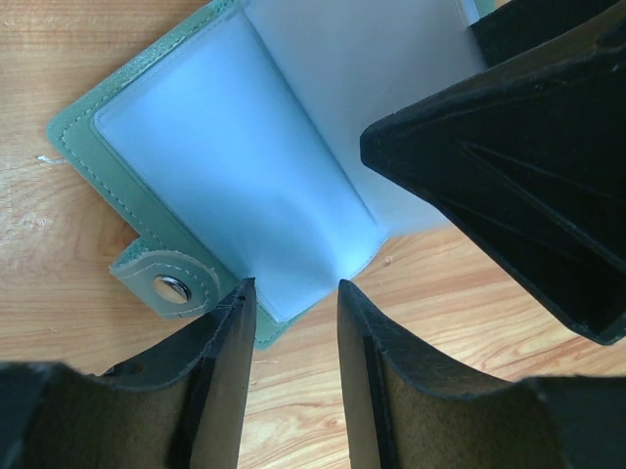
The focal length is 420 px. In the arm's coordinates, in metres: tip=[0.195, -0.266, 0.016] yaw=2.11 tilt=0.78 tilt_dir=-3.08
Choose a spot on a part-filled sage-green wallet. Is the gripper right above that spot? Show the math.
Part-filled sage-green wallet: at (208, 139)
Spot straight below the gripper: (288, 283)
Gap right in the picture ≈ -0.028 m
Gap up in the picture ≈ 0.051 m
Picture right, in the arm's axes = (cos(yaw), sin(yaw)) = (cos(2.11), sin(2.11)) = (-0.513, 0.858)
Picture up, in the arm's axes = (-sin(yaw), cos(yaw)) = (-0.858, -0.513)
Move = gap right × picture right + gap up × picture up = -0.028 × (-0.513, 0.858) + 0.051 × (-0.858, -0.513) = (-0.029, -0.050) m
Goal = tip + move = (0.195, -0.266) + (-0.029, -0.050) = (0.166, -0.316) m
Length of the move = √((-0.029)² + (-0.050)²) = 0.058 m
Lined up (within 0.02 m)? 0.058 ≥ 0.02, so no
